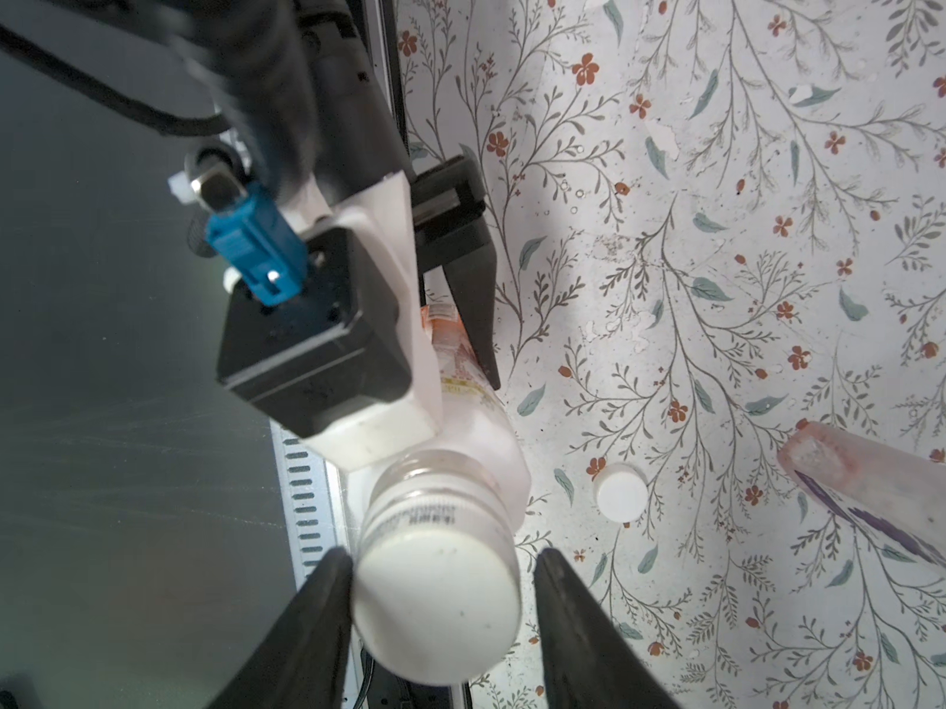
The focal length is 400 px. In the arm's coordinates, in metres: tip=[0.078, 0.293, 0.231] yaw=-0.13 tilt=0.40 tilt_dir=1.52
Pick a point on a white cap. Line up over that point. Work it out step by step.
White cap: pixel (437, 607)
Spot straight below the gripper: (446, 573)
Error right in the image: about -0.001 m
Error up in the image: about -0.001 m
Image right, in the arm's axes = (cos(yaw), sin(yaw)) = (cos(-0.13), sin(-0.13)) = (0.992, -0.130)
Image up, in the arm's axes = (-sin(yaw), cos(yaw)) = (0.130, 0.992)
Move = error right * image right + error up * image up = -0.001 * (0.992, -0.130) + (-0.001) * (0.130, 0.992) = (-0.001, -0.001) m
New position = tip + move = (0.078, 0.293) + (-0.001, -0.001) = (0.077, 0.292) m
Distance to move = sqrt((-0.001)^2 + (-0.001)^2) = 0.001 m
Lined up already (within 0.02 m)? 0.001 < 0.02, so yes
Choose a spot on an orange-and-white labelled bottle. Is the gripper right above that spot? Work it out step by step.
Orange-and-white labelled bottle: pixel (486, 439)
Spot straight below the gripper: (446, 573)
Error right in the image: about 0.011 m
Error up in the image: about 0.025 m
Image right, in the arm's axes = (cos(yaw), sin(yaw)) = (cos(-0.13), sin(-0.13)) = (0.992, -0.130)
Image up, in the arm's axes = (-sin(yaw), cos(yaw)) = (0.130, 0.992)
Move = error right * image right + error up * image up = 0.011 * (0.992, -0.130) + 0.025 * (0.130, 0.992) = (0.014, 0.023) m
New position = tip + move = (0.078, 0.293) + (0.014, 0.023) = (0.092, 0.316) m
Distance to move = sqrt(0.014^2 + 0.023^2) = 0.027 m
Lined up (within 0.02 m)? 0.027 >= 0.02, so no
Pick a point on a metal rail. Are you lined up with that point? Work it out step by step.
Metal rail: pixel (304, 490)
Spot straight below the gripper: (446, 573)
Error right in the image: about -0.124 m
Error up in the image: about -0.075 m (measured in the arm's xy plane; from this camera angle, the point appears above the landing spot)
Image right, in the arm's axes = (cos(yaw), sin(yaw)) = (cos(-0.13), sin(-0.13)) = (0.992, -0.130)
Image up, in the arm's axes = (-sin(yaw), cos(yaw)) = (0.130, 0.992)
Move = error right * image right + error up * image up = -0.124 * (0.992, -0.130) + (-0.075) * (0.130, 0.992) = (-0.133, -0.058) m
New position = tip + move = (0.078, 0.293) + (-0.133, -0.058) = (-0.055, 0.235) m
Distance to move = sqrt((-0.133)^2 + (-0.058)^2) = 0.145 m
Lined up (within 0.02 m)? 0.145 >= 0.02, so no
